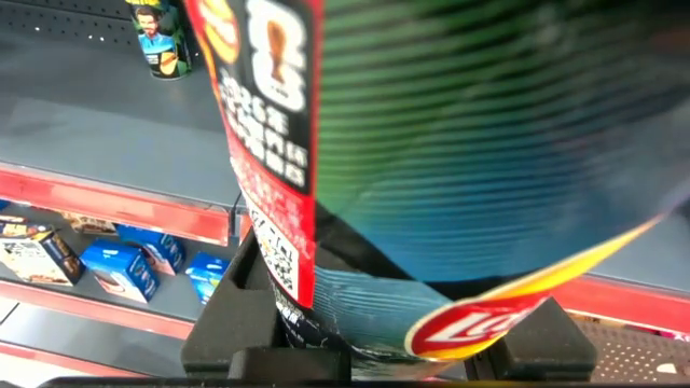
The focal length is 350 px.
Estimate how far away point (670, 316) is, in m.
0.354
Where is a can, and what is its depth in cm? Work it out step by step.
Pixel: (156, 41)
Edges: (139, 43), (183, 30)
Size in pixels = √((183 - 139)² + (43 - 30)²) = 46 px
Real size ≈ 6.8 cm
Distance = focal length · real size / size in pixels = 350 · 6.8 / 46 = 51.7 cm
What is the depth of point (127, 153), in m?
0.443
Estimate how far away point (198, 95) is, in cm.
51.4
